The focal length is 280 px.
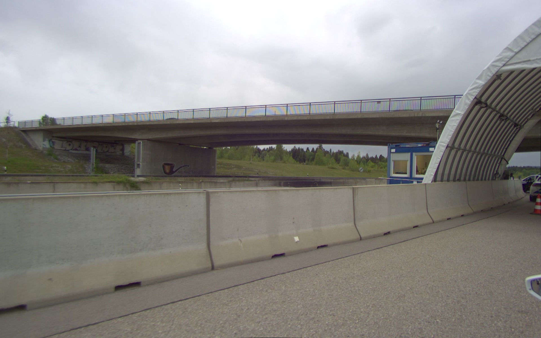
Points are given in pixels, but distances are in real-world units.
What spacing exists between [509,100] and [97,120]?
48.3 meters

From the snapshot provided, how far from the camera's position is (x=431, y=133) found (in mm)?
25576

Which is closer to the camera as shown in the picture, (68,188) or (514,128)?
(514,128)

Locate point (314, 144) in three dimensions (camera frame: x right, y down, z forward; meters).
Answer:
(6.25, -3.79, 41.29)

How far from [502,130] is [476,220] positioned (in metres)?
8.14

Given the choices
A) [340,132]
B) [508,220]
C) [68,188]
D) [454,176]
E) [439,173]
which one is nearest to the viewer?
[508,220]

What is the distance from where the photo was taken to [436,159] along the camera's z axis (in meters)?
9.69

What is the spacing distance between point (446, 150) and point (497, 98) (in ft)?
10.2

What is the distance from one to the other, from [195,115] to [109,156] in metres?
31.8

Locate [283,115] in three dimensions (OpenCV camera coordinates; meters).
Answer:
(1.14, -5.74, 29.54)

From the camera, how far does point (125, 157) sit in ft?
190

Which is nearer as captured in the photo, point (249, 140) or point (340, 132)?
point (340, 132)

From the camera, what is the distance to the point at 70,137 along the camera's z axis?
52.6 metres

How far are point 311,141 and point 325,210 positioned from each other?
117 ft

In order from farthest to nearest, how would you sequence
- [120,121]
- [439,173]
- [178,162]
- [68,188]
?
[178,162] → [120,121] → [68,188] → [439,173]

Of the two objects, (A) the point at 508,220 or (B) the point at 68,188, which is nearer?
(A) the point at 508,220

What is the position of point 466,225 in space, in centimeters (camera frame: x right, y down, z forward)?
(548, 149, 784)

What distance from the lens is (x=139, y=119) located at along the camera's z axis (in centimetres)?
3853

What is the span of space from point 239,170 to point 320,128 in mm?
37881

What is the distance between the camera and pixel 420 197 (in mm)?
8233

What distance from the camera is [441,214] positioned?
28.9 ft

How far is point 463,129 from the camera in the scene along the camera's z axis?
10.9 meters

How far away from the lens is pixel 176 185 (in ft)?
78.7
